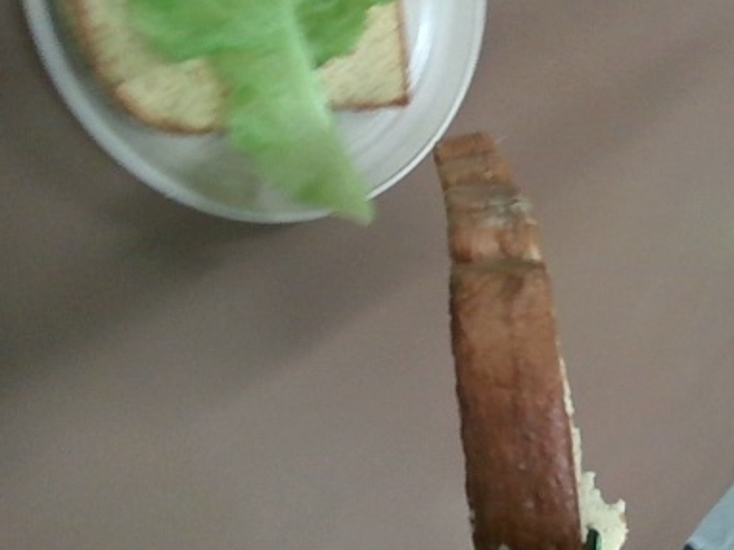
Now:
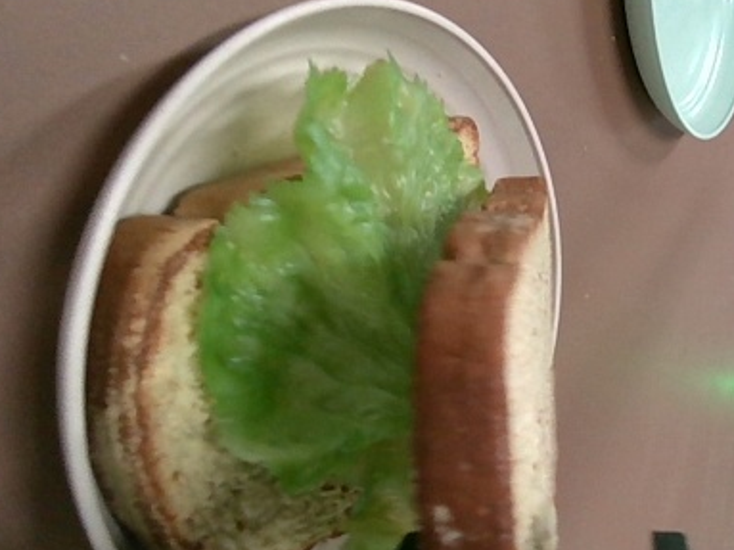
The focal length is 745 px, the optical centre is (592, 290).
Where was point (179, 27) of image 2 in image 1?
out of view
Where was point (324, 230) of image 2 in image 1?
out of view
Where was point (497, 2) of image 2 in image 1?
out of view
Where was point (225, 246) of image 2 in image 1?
out of view
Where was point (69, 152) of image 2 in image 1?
out of view
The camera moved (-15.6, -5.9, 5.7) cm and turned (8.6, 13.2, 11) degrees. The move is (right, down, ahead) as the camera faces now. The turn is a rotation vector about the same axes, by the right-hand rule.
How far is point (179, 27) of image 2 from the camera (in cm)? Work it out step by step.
Match in image 1: out of view, so can't triangulate
Depth by eye ~ 18.7 cm
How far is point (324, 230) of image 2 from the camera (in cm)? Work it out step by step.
Match in image 1: out of view, so can't triangulate
Depth by eye ~ 18.3 cm
